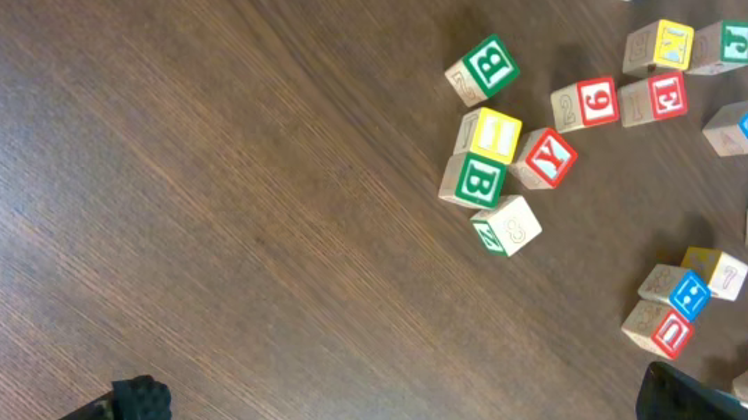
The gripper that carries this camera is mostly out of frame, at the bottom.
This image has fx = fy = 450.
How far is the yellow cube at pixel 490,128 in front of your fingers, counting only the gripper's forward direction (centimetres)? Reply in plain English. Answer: Ignoring sideways offset, the yellow cube at pixel 490,128 is ahead of the fingertips along the tool axis by 22.1 cm.
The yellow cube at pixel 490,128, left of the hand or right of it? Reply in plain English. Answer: In this image, the yellow cube at pixel 490,128 sits on the gripper's right.
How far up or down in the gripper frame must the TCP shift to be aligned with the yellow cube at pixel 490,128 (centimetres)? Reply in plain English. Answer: According to the wrist camera, the yellow cube at pixel 490,128 sits relative to the claw's center line at 0.9 cm up.
